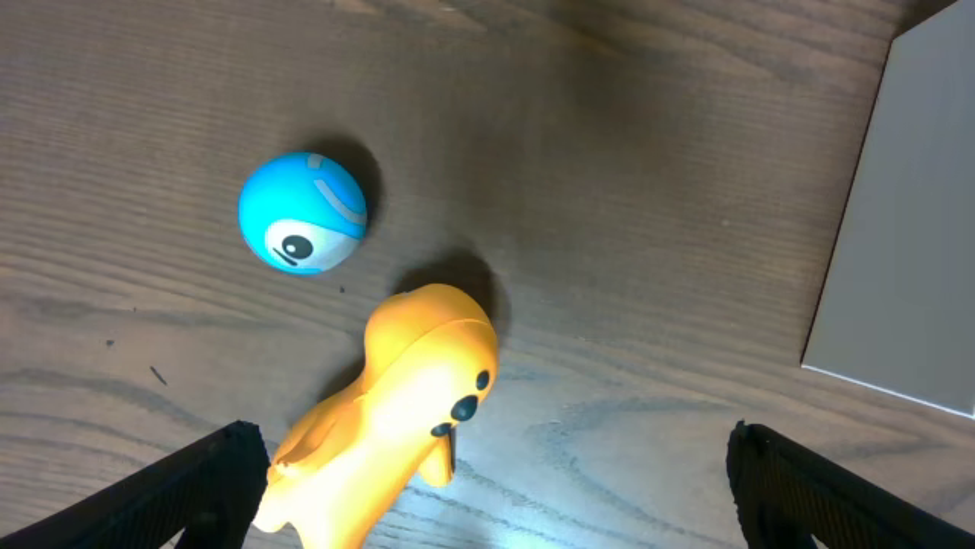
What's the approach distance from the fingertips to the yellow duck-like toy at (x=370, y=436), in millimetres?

Roughly 87 millimetres.

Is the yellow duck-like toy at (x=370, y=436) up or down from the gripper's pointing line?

Down.

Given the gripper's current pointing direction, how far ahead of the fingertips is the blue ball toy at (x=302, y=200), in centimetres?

Roughly 13.9 centimetres.

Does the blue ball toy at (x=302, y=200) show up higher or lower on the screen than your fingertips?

Higher.

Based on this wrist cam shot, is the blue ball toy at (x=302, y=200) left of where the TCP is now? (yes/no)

Yes.

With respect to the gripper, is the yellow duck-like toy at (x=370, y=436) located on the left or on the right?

Left.

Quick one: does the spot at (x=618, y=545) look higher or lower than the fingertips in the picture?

Lower.

